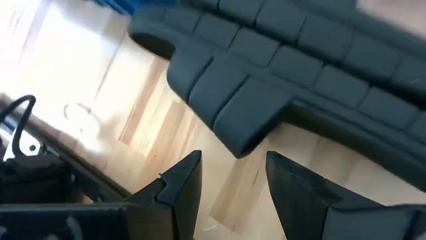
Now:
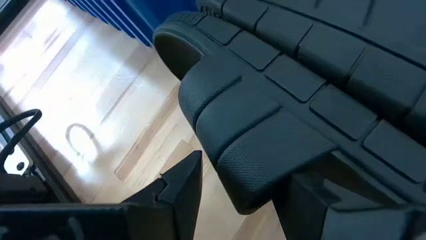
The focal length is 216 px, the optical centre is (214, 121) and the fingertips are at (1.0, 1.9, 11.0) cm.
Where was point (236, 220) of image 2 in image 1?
[229, 161]
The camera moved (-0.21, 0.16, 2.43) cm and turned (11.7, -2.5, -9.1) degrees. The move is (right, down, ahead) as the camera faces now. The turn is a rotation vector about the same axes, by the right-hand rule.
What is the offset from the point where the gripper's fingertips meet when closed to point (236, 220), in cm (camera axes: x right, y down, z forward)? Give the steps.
In image 1: (229, 161)
Lens distortion: small
With the camera's turn undone = (229, 161) rotated by (-11.7, 2.5, 9.1) degrees = (229, 212)
Parallax in y = 212 − 220 = -8 px, too small to triangulate
Estimated depth ≈ 17.4 cm
Right of the camera = (x − centre x) × depth / focal length = (236 − 214) × 17.4 / 216 = 1.8 cm
Down from the camera = (y − centre y) × depth / focal length = (220 − 121) × 17.4 / 216 = 8.0 cm
From the fingertips = (right, down, depth) − fingertips = (1.8, 8.0, 17.4) − (1.0, 1.9, 11.0) = (0.8, 6.1, 6.4) cm
Is that point where the fingertips would close? no
